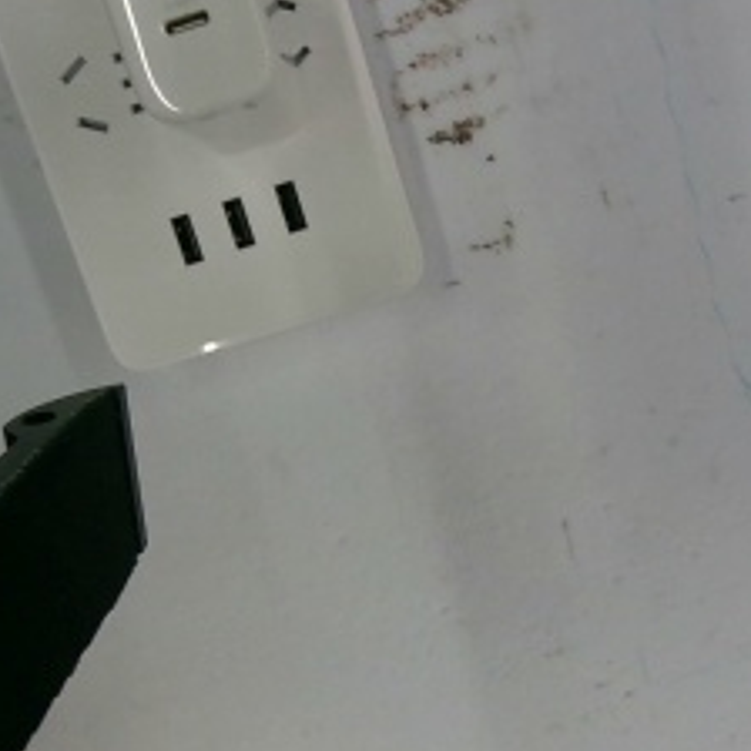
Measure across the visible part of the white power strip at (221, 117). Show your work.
Physical size ~ 8.5 cm
Opposite edges: (43, 172), (367, 73)
Size in the image = sqrt((367 - 43)**2 + (172 - 73)**2) = 339 px
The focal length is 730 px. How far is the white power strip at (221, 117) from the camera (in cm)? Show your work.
Distance = focal length * physical size / size in the image = 730 * 8.5 / 339 = 18.3 cm
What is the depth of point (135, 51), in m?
0.178
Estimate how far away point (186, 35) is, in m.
0.178
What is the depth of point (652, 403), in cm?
22.4
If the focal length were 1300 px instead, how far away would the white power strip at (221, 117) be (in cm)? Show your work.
Distance = focal length * physical size / size in the image = 1300 * 8.5 / 339 = 32.6 cm
